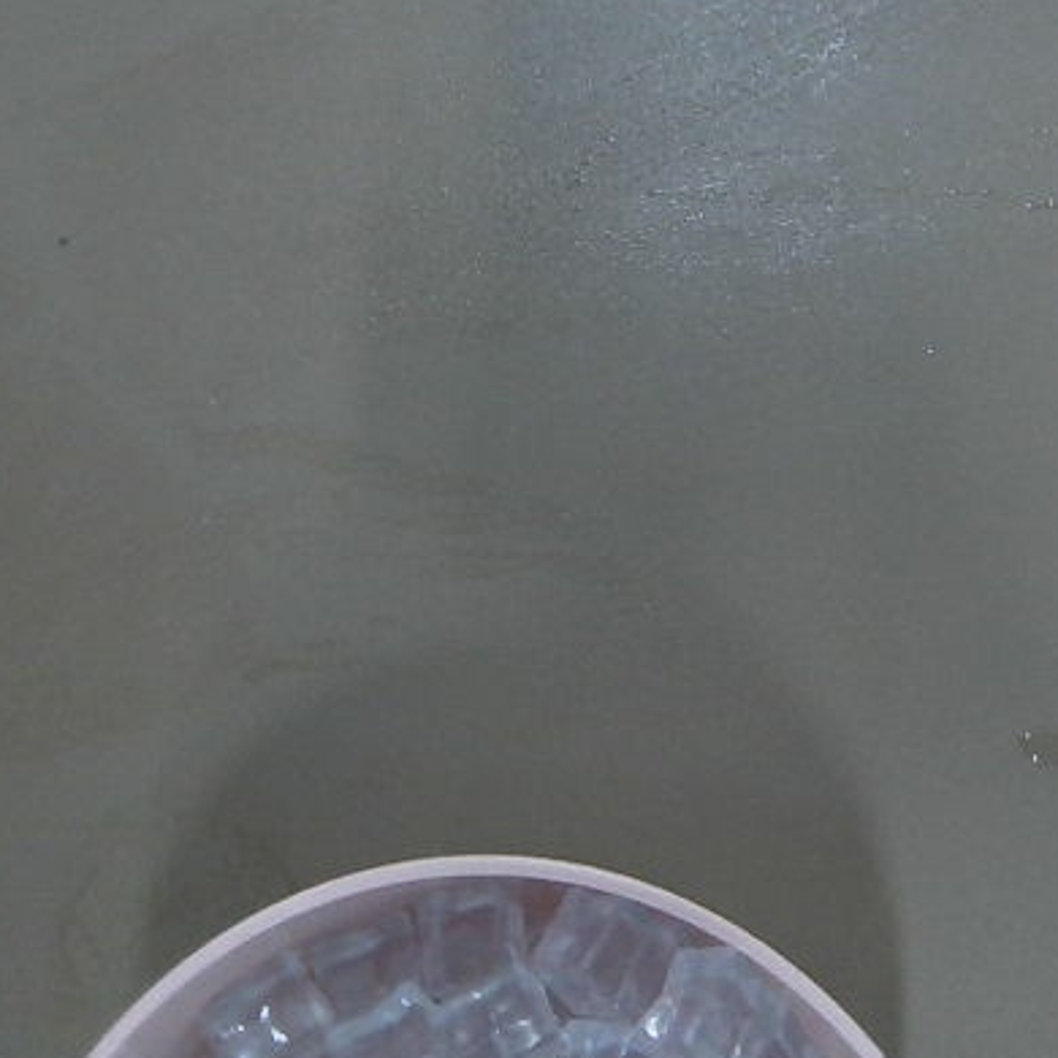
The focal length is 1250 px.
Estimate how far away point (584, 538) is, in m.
0.357
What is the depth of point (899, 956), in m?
0.334
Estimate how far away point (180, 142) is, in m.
0.382
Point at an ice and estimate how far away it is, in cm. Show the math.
Pixel: (603, 953)
Edges: (545, 928), (659, 985)
Span in pixels = sqrt((659 - 545)^2 + (985 - 928)^2) = 127 px
Physical span: about 2.8 cm
Distance from the camera = focal length * physical span / span in pixels = 1250 * 2.8 / 127 = 27.6 cm
